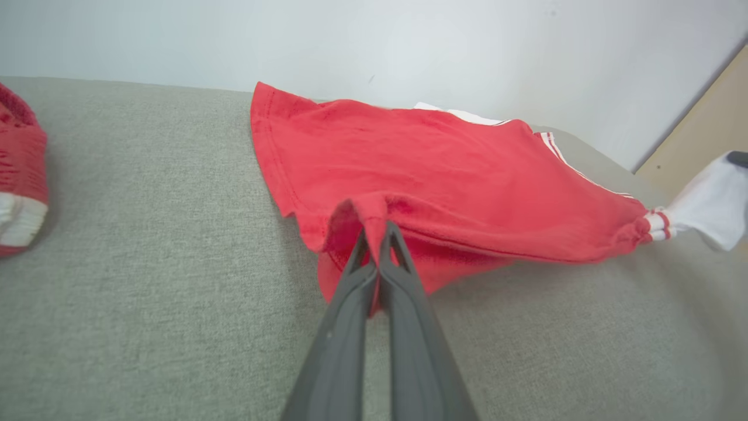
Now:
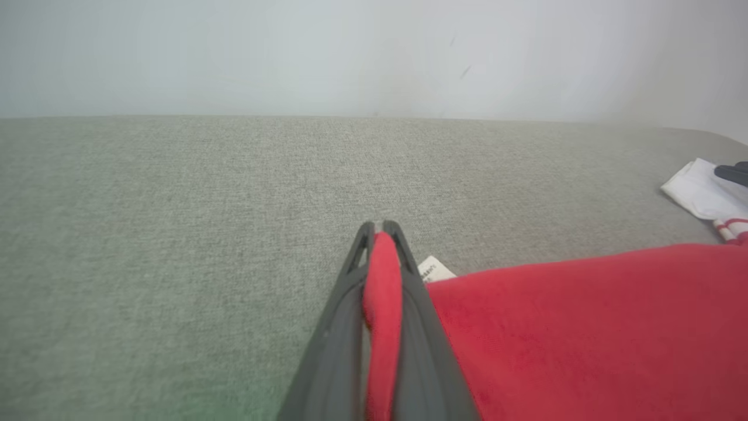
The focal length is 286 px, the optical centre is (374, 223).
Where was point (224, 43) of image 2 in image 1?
[192, 47]
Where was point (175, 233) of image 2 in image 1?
[178, 117]
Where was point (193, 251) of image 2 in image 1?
[188, 123]
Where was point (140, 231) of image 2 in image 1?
[161, 116]
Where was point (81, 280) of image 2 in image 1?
[138, 126]
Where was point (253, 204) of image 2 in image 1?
[216, 113]
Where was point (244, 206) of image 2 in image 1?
[212, 113]
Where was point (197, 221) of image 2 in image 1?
[188, 115]
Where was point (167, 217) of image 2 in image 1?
[173, 113]
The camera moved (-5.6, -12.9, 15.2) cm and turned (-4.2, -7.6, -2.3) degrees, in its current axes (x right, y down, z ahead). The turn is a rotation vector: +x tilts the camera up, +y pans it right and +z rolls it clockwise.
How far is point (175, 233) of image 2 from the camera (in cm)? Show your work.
In image 1: (178, 117)
Lens distortion: small
Without the rotation = (178, 117) rotated by (4.2, 7.6, 2.3) degrees = (229, 95)
Shift in y = 95 - 233 = -138 px
Pixels from centre = 95 - 223 = -128 px
Depth = (focal length * move down - pixels from centre * move ahead) / shift = (286 * (-12.9) - (-128) * 15.2) / (-138) = (-3689.4 - (-1945.6)) / (-138) = -1743.8 / (-138) = 12.6 cm
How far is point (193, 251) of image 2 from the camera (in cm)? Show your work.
In image 1: (188, 123)
Lens distortion: small
Without the rotation = (188, 123) rotated by (4.2, 7.6, 2.3) degrees = (238, 101)
Shift in y = 101 - 251 = -150 px
Pixels from centre = 101 - 223 = -122 px
Depth = (focal length * move down - pixels from centre * move ahead) / shift = (286 * (-12.9) - (-122) * 15.2) / (-150) = (-3689.4 - (-1854.4)) / (-150) = -1835 / (-150) = 12.2 cm
